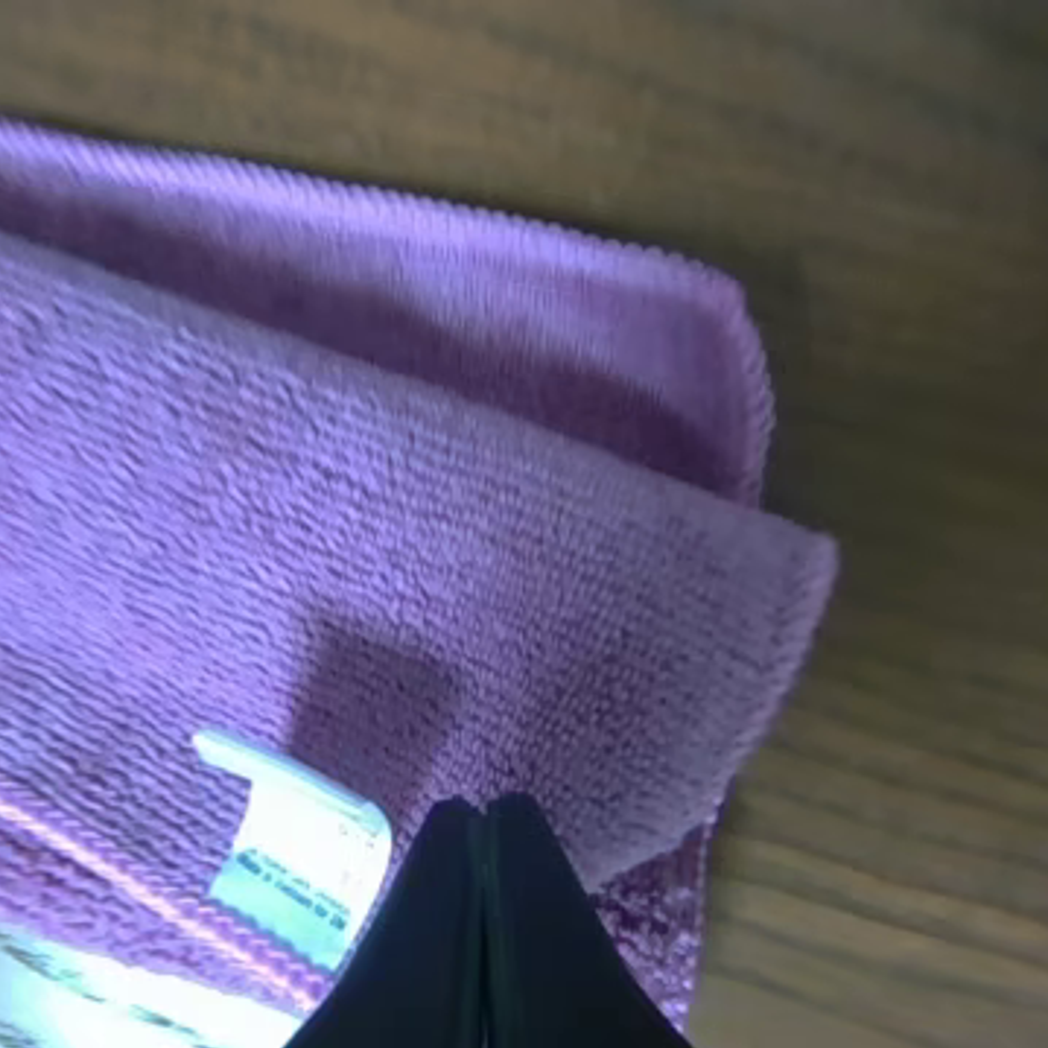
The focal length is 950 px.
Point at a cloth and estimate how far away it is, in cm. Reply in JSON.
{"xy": [91, 448], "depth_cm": 12.4}
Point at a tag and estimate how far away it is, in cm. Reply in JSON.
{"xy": [307, 862], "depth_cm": 12.2}
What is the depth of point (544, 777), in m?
0.119
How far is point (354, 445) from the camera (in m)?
0.120
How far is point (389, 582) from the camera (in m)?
0.120
